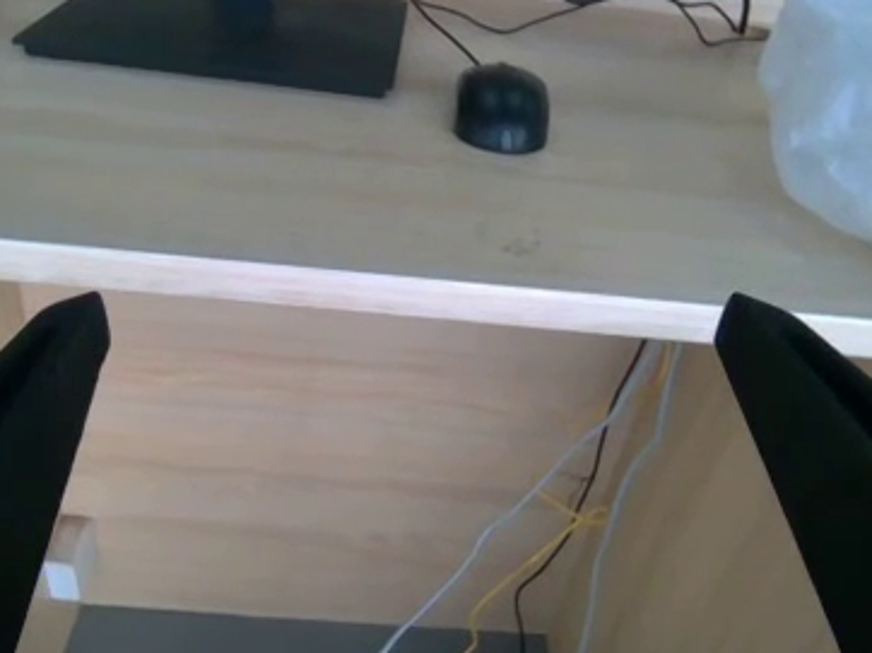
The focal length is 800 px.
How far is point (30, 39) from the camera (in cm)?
47.2
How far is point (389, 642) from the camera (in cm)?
114.8
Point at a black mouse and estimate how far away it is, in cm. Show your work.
Position in the image: (502, 95)
Endpoints: (458, 108), (548, 108)
Apparent span = 548 - 458 = 90 px
Physical span ~ 4.8 cm
Distance from the camera = focal length * physical span / apparent span = 800 * 4.8 / 90 = 42.7 cm
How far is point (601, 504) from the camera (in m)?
0.99
